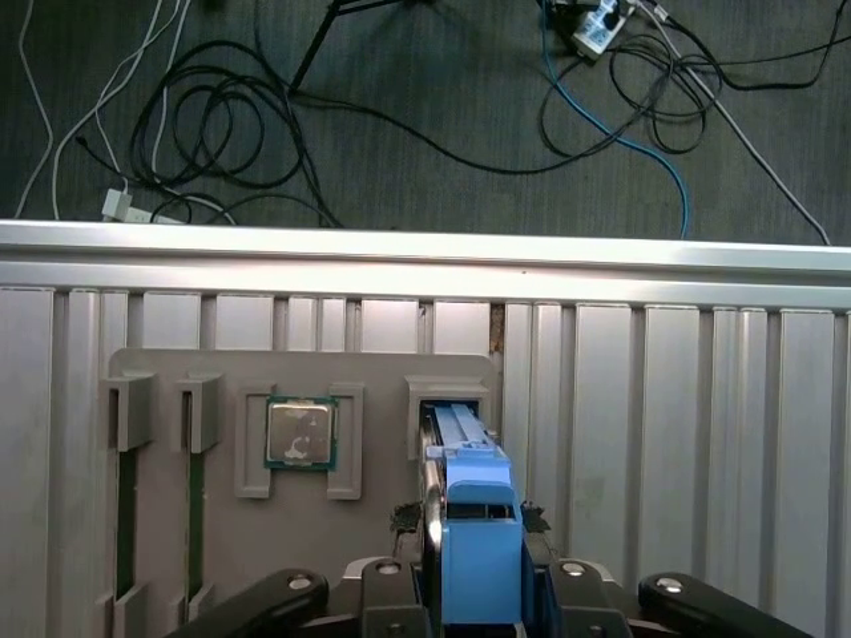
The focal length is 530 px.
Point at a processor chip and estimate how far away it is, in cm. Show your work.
Location: (299, 424)
Opposite edges: (299, 468), (301, 398)
Size in the image = √((301 − 299)² + (468 − 398)²) = 70 px
Real size ≈ 3.6 cm
Depth = focal length × real size ÷ size in the image = 530 × 3.6 ÷ 70 = 27.3 cm
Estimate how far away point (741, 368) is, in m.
0.296
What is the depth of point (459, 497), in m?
0.129
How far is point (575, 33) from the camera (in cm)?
110.1
